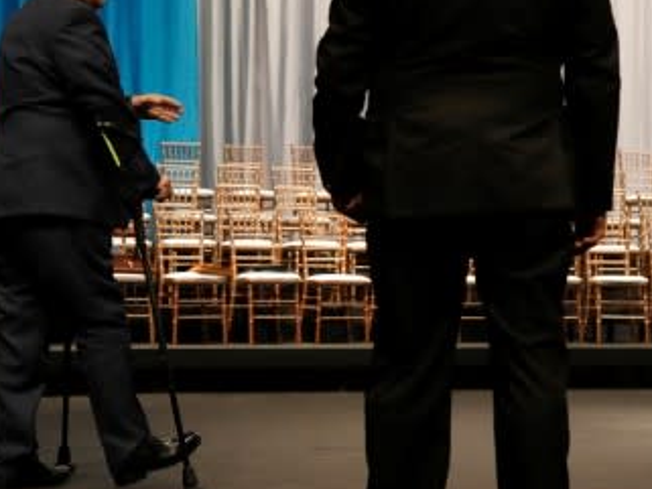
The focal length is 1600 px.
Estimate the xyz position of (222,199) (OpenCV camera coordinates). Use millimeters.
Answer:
(-648, -284, 10220)

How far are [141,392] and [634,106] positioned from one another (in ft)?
18.9

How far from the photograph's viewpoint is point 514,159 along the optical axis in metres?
2.72

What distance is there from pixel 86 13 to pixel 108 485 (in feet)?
4.14

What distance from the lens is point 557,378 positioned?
279 centimetres

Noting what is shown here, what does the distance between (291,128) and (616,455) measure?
7.50m

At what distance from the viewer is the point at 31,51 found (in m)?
4.28

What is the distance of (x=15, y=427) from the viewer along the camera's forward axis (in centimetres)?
437

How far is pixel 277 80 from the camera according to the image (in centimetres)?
1233

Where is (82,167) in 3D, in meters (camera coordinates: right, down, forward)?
(-0.63, -0.20, 4.26)

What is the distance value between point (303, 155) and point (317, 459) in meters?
6.95

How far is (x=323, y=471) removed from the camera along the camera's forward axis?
4.68 m

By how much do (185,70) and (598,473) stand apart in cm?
818

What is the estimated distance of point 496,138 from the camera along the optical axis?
2724 millimetres

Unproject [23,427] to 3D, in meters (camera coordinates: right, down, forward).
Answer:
(-0.80, 0.48, 4.36)

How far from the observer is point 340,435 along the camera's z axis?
576 centimetres

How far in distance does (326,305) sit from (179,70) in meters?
3.41

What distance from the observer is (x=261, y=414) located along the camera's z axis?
6.60m
